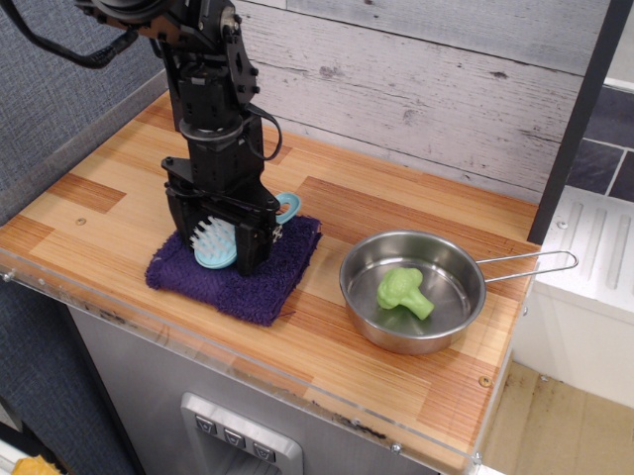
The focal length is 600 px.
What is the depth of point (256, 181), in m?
0.410
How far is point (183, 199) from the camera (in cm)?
42.9
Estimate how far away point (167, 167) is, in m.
0.426
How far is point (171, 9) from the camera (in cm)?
29.1
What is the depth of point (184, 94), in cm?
36.3
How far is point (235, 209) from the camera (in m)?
0.416
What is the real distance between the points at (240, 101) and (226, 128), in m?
0.019
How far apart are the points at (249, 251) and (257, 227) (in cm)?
1.9
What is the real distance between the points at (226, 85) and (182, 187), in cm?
9.7
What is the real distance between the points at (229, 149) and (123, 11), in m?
0.130
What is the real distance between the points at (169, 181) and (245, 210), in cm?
6.8
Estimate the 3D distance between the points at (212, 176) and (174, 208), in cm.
5.7
